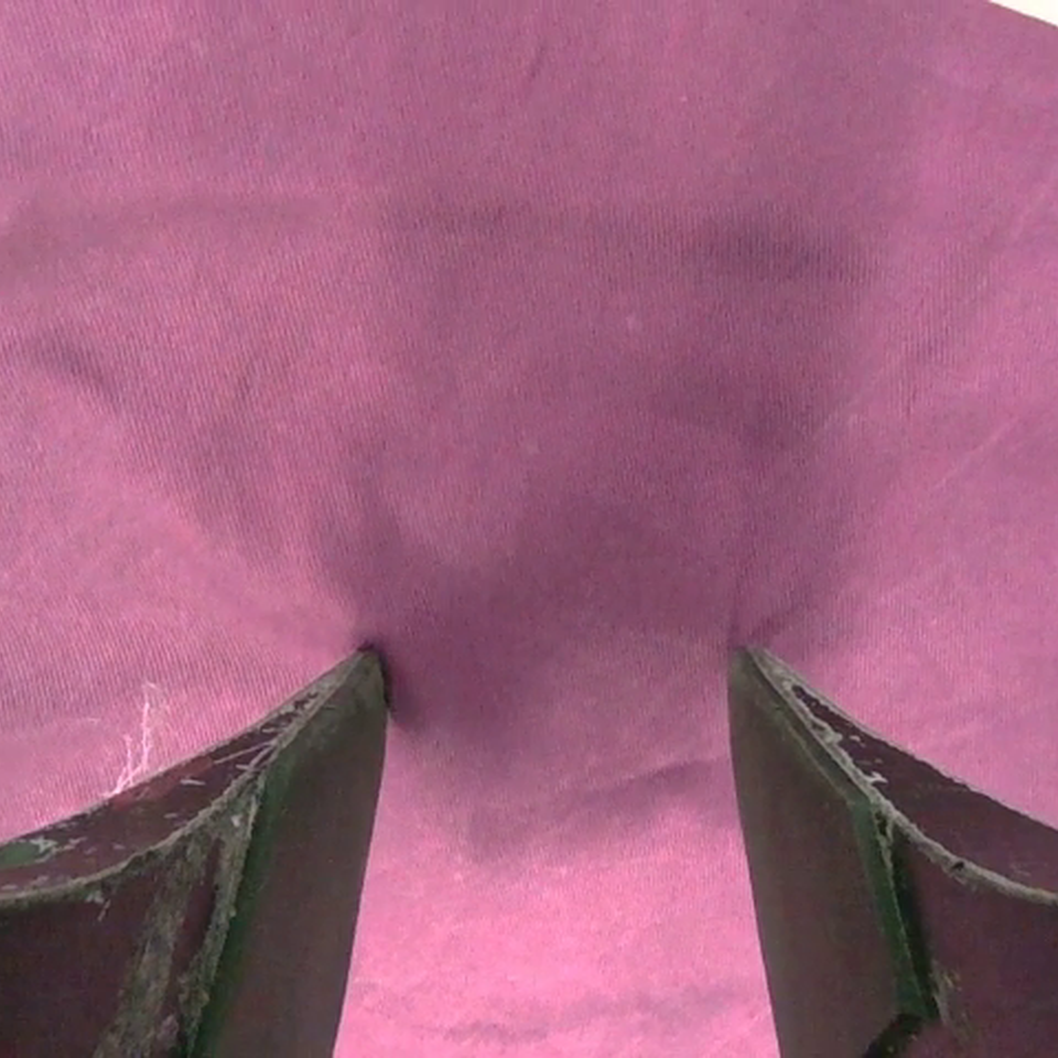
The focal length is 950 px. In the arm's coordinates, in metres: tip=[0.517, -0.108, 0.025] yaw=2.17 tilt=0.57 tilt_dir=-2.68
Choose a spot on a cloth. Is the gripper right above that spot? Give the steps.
Cloth: at (545, 342)
Where the gripper would land: (546, 663)
Offset right in the picture ≈ 0.000 m
Offset up in the picture ≈ 0.051 m
Picture right, in the arm's axes = (cos(yaw), sin(yaw)) = (cos(2.17), sin(2.17)) = (-0.564, 0.826)
Picture up, in the arm's axes = (-sin(yaw), cos(yaw)) = (-0.826, -0.564)
Move = offset right × picture right + offset up × picture up = 0.000 × (-0.564, 0.826) + 0.051 × (-0.826, -0.564) = (-0.042, -0.029) m
New position = tip + move = (0.517, -0.108) + (-0.042, -0.029) = (0.475, -0.137) m
Distance to move = √((-0.042)² + (-0.029)²) = 0.051 m
Lined up (within 0.02 m)? 0.051 ≥ 0.02, so no
